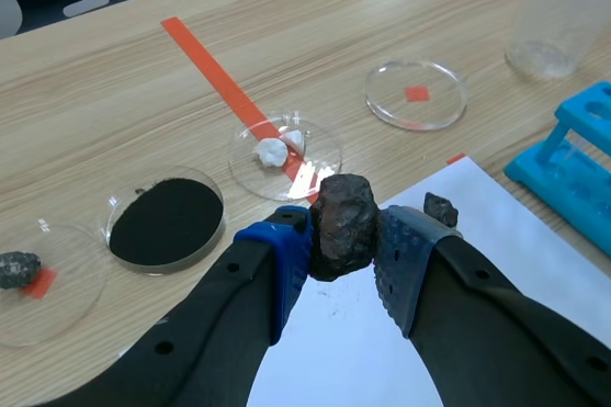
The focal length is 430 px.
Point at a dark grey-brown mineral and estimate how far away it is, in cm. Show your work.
Pixel: (12, 269)
Endpoints: (14, 251), (14, 287)
Apparent size = 287 - 251 = 36 px
Physical size ≈ 2.2 cm
Distance from the camera = focal length × physical size / apparent size = 430 × 2.2 / 36 = 26.3 cm
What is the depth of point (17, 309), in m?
0.26
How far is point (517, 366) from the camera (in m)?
0.08
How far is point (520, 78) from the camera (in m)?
0.40
